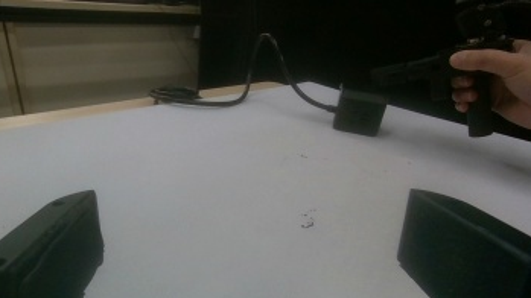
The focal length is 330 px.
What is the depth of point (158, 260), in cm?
21.1
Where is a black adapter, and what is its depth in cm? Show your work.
Position in the image: (361, 105)
Edges: (338, 107), (383, 118)
Size in the image = sqrt((383 - 338)^2 + (118 - 107)^2) = 46 px
True size ≈ 5.8 cm
Distance from the camera = focal length * true size / size in the image = 330 * 5.8 / 46 = 41.6 cm
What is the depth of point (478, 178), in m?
0.356
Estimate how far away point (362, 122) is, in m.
0.437
